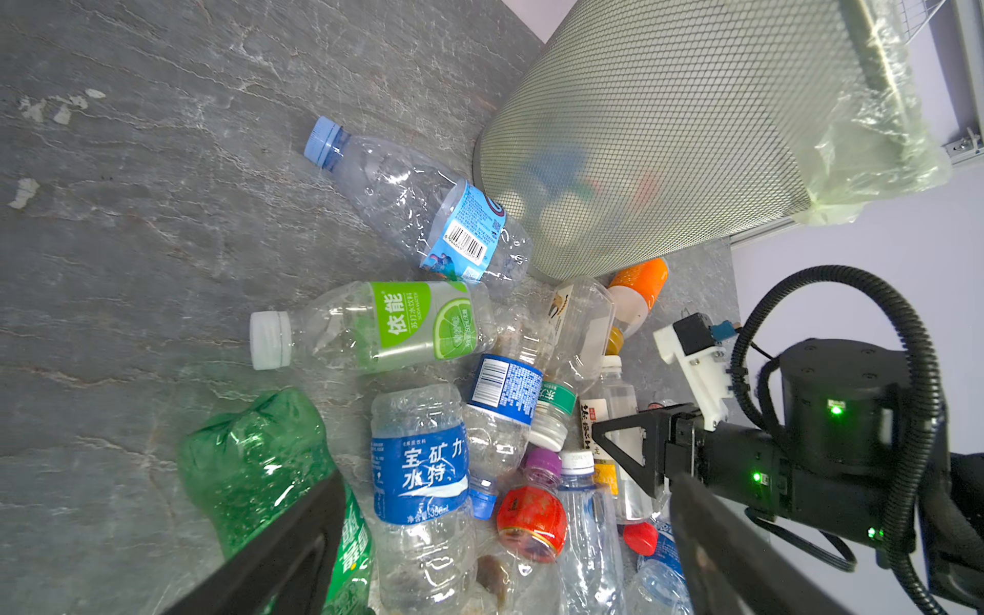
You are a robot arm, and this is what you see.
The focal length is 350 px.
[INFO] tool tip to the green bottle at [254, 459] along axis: 58 mm.
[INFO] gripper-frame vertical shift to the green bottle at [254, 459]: 51 mm down.
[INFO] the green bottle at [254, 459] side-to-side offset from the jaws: 117 mm left.
